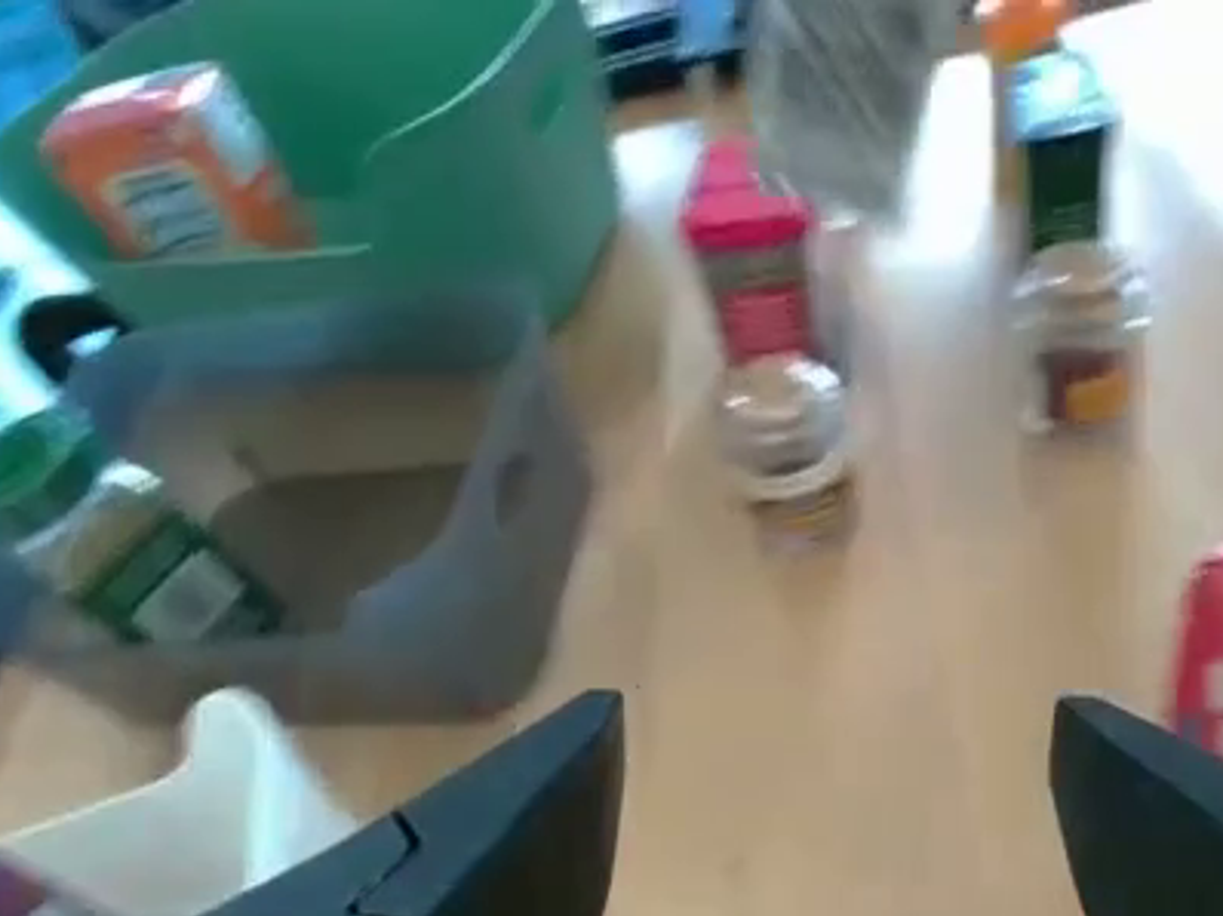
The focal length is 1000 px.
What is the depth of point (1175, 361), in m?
0.364
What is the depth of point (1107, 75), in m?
0.499
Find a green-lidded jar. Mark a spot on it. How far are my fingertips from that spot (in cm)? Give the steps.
Where the fingertips would meet: at (835, 737), depth ≈ 11.0 cm
Green-lidded jar: at (69, 505), depth ≈ 29.7 cm
Forward = object depth - fingertip depth = 29.7 - 11.0 = 18.7 cm
Right of the fingertips ≈ -21.3 cm
Down from the fingertips ≈ -3.6 cm
Distance = √(forward² + right² + down²) = √(18.7² + (-21.3)² + (-3.6)²) = 28.6 cm
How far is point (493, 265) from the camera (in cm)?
42.1
